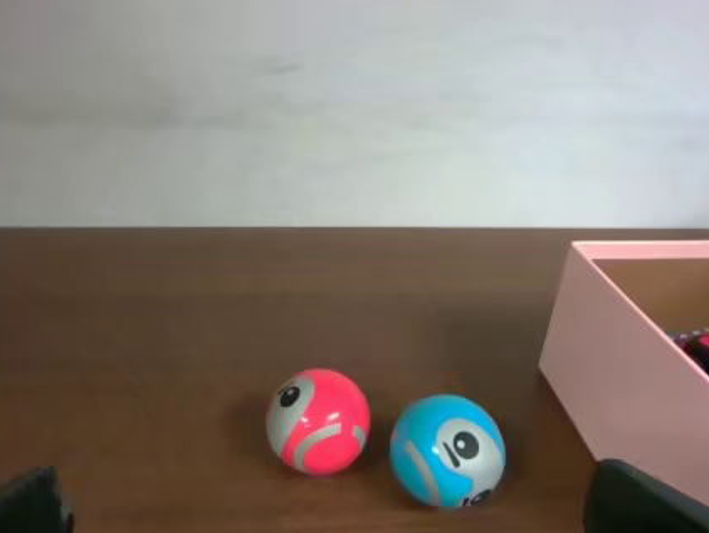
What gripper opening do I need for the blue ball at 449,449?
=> I'd estimate 5.6 cm.
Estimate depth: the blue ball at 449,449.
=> 26.7 cm, roughly.
